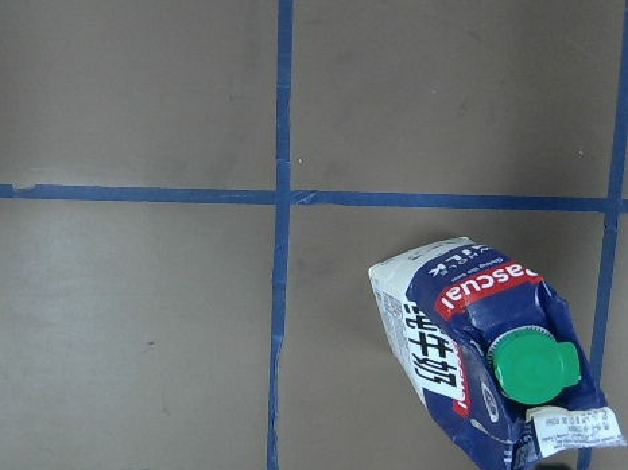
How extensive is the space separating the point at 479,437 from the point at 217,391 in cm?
22.7

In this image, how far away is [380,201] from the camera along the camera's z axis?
0.447m

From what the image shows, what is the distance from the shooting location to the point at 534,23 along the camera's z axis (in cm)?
43.6

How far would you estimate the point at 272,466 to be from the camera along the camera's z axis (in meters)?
0.469

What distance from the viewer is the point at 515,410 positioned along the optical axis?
0.273 meters

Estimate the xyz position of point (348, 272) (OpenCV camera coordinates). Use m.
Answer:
(0.025, 0.027, 0.453)

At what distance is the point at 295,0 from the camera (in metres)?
0.427

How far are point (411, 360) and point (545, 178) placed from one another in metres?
0.180

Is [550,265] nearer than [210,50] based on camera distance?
No

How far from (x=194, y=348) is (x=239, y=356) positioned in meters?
0.033

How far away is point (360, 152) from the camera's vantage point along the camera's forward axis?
1.449 ft

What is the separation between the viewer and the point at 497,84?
0.440 meters

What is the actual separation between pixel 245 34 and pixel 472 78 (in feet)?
0.523

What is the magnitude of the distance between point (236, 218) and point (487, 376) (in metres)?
0.231

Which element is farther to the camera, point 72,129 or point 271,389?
point 271,389

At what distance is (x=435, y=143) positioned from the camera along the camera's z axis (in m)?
0.443

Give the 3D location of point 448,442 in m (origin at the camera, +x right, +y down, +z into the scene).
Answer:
(0.102, 0.158, 0.473)

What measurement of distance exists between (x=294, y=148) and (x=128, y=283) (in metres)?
0.154

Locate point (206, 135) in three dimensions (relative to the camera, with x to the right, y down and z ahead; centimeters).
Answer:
(-7.5, -7.0, 43.5)

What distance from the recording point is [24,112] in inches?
16.84
